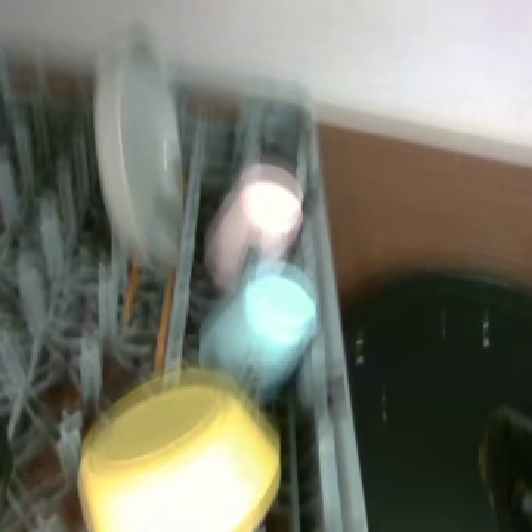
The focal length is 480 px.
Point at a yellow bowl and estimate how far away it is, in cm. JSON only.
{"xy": [181, 460], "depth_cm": 24.2}
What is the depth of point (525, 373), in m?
0.463
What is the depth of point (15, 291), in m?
0.396
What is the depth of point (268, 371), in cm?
33.8
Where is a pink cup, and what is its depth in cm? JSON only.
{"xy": [259, 216], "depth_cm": 38.1}
